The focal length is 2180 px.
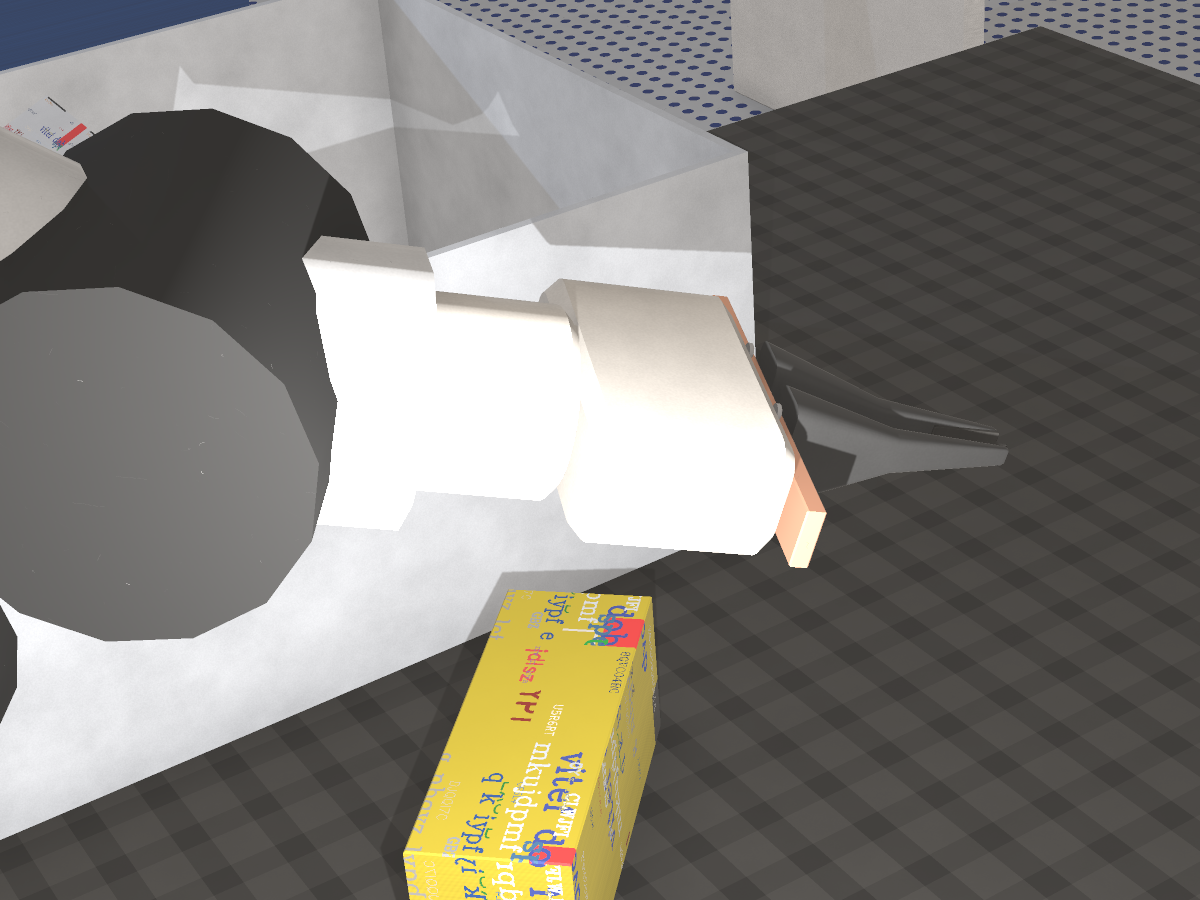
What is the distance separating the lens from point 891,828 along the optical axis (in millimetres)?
990

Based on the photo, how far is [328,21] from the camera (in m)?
1.40

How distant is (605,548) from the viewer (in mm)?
1169

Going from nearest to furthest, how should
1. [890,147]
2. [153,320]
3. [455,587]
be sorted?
[153,320] < [455,587] < [890,147]

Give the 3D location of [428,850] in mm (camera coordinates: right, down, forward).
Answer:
(-69, 162, 882)

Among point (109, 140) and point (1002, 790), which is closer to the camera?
point (109, 140)

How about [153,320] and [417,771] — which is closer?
[153,320]

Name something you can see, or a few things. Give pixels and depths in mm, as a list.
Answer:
- box (543, 755): 930 mm

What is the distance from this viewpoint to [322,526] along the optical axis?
1.06 metres

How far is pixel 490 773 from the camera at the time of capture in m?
0.92

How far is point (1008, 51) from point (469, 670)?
923 millimetres

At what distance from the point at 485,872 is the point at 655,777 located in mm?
171

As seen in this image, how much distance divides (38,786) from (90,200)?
1.682 ft

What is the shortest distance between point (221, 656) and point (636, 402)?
0.49 m

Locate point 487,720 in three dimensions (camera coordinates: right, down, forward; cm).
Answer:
(-4.9, 11.8, 95.4)

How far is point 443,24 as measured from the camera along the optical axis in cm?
134.4

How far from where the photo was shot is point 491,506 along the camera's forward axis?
3.651ft

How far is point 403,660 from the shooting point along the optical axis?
1121 mm
